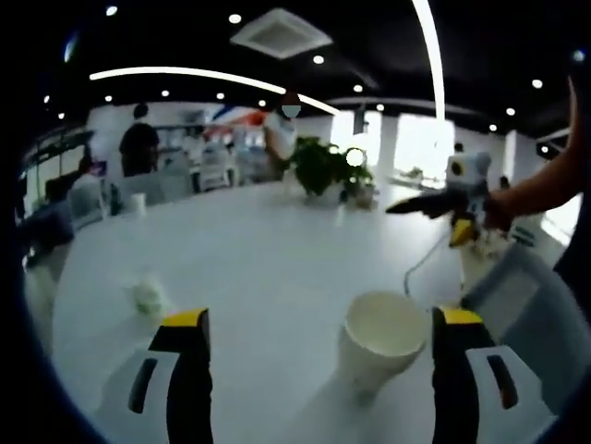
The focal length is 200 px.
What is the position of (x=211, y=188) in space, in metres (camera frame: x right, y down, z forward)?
(-1.479, -0.568, 2.504)

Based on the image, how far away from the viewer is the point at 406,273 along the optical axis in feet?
1.280

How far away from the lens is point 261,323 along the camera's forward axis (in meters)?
0.247

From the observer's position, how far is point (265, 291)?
31.3 cm

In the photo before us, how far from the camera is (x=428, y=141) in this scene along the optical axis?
13.449 ft

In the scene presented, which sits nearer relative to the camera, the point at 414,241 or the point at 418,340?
the point at 418,340

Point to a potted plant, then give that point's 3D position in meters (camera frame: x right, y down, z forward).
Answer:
[319,166], at (0.016, -0.244, 0.764)

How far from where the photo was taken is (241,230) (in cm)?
54.0

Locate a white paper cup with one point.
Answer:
(384, 340)

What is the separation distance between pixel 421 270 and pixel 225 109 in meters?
5.617

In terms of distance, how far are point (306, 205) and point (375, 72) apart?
144.99 inches

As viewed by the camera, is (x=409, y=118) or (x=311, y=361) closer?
(x=311, y=361)

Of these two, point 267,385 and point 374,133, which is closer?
point 267,385

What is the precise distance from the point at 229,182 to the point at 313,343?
293.5cm

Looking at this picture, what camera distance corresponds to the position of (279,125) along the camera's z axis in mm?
1427

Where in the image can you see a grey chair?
[526,304]

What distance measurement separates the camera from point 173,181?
0.823m

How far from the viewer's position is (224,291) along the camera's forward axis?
0.296 m

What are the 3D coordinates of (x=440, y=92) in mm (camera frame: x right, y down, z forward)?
(2142, -2328, 2253)

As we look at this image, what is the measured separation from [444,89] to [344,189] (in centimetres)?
387.8

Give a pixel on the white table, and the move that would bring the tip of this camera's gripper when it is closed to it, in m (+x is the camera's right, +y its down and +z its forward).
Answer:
(277, 267), offset (-0.073, 0.029, 0.260)
